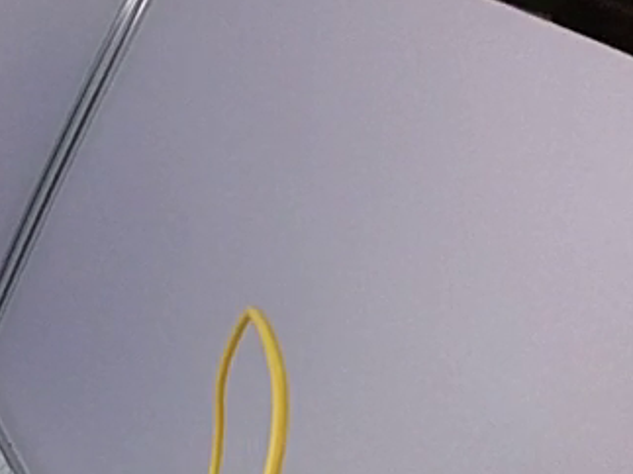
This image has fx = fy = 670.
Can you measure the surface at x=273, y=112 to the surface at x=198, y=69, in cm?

Best guess: 17.2 centimeters.

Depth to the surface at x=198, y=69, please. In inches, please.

About 36.3 inches.

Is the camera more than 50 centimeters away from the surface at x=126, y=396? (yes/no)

yes

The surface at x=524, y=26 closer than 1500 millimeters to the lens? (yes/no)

yes

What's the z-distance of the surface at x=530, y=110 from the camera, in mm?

Roughly 630 millimeters.

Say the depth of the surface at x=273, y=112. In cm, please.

It's 82.3 centimeters away.

